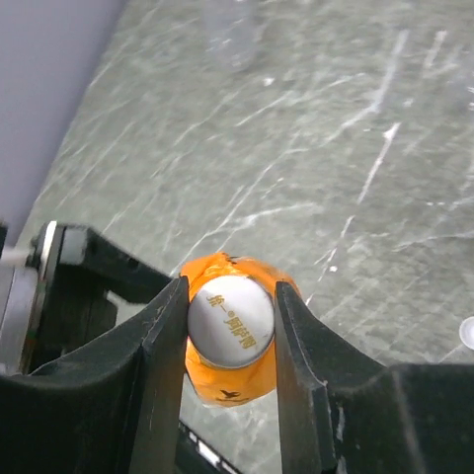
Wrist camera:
1. Fingertips to the white cap @ (x=230, y=308), what's the distance?
It measures 0.008 m.
